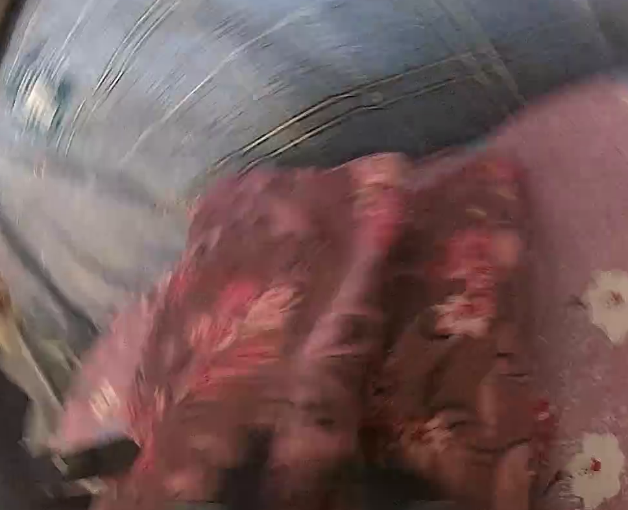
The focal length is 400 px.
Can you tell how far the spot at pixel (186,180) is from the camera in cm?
36.1 centimetres

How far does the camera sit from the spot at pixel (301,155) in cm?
30.5 centimetres

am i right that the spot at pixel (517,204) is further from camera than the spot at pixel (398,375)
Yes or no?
yes

